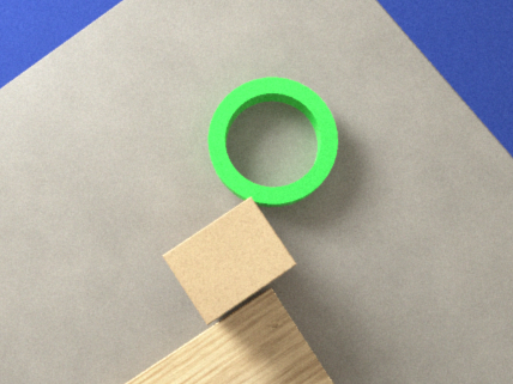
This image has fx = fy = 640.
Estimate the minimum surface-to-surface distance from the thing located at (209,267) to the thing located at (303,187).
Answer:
0.4 cm
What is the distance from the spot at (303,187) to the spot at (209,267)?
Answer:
11.0 cm
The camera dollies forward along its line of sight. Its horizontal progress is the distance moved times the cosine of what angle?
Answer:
83 deg
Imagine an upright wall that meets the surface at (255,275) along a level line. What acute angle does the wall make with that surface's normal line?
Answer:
0 deg
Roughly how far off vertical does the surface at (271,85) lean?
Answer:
90 deg
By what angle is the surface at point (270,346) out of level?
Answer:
0 deg
